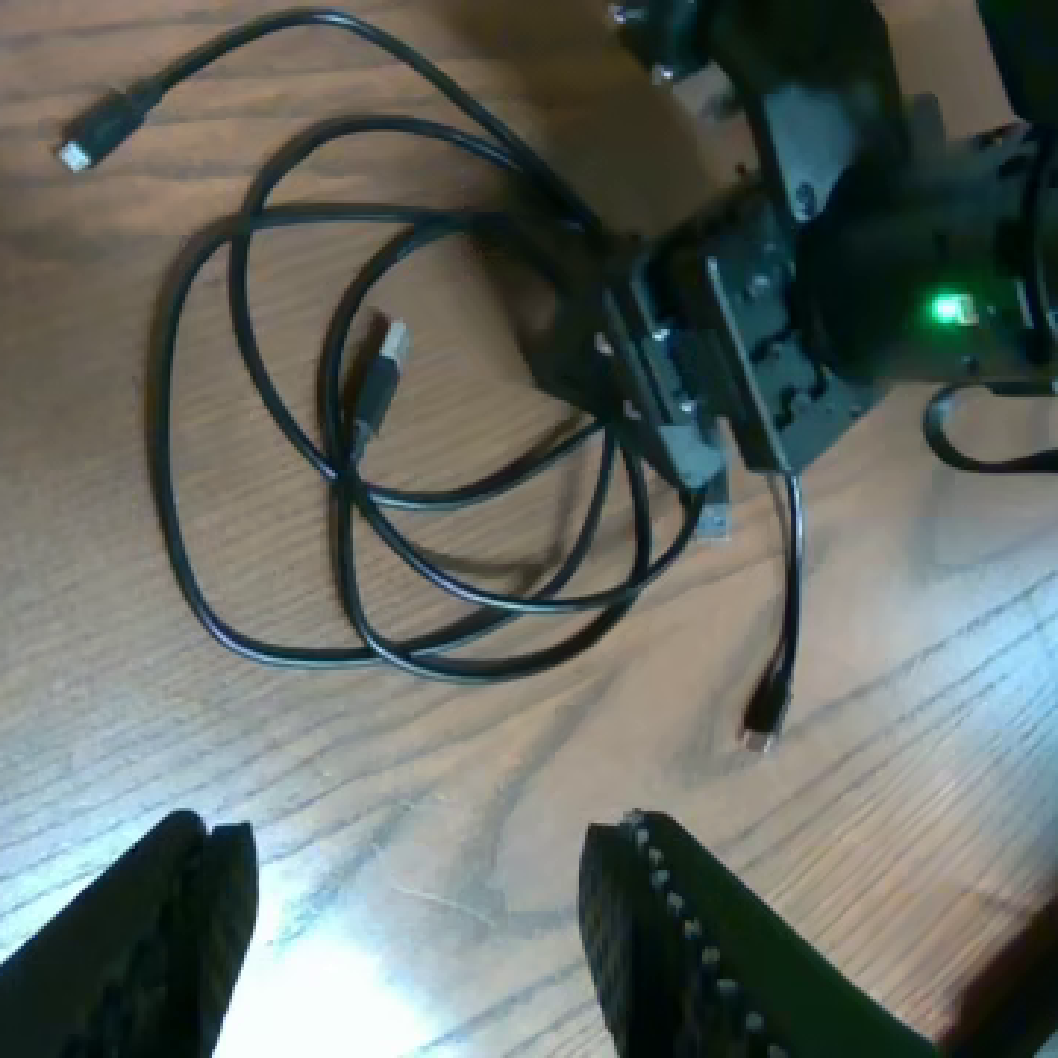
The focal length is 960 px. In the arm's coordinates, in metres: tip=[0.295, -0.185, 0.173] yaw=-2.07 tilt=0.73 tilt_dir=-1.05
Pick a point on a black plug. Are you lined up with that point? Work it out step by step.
Black plug: pixel (110, 119)
Going straight down, the gripper lands at: (133, 739)
Gap right in the picture ~ -0.017 m
Gap up in the picture ~ 0.171 m
Picture right, in the arm's axes = (cos(yaw), sin(yaw)) = (cos(-2.07), sin(-2.07)) = (-0.479, -0.878)
Picture up, in the arm's axes = (-sin(yaw), cos(yaw)) = (0.878, -0.479)
Move = gap right * picture right + gap up * picture up = -0.017 * (-0.479, -0.878) + 0.171 * (0.878, -0.479) = (0.158, -0.067) m
Target = tip + move = (0.295, -0.185) + (0.158, -0.067) = (0.453, -0.252) m
Length of the move = sqrt(0.158**2 + (-0.067)**2) = 0.172 m
Lined up (within 0.02 m)? 0.172 >= 0.02, so no
